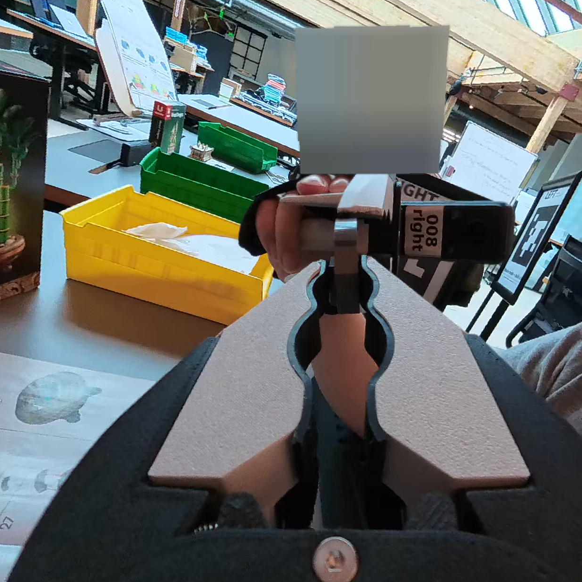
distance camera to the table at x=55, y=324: 52.2 centimeters
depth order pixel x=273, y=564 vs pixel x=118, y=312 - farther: pixel x=118, y=312
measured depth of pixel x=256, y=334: 9.8 centimeters
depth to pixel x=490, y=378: 7.7 centimeters
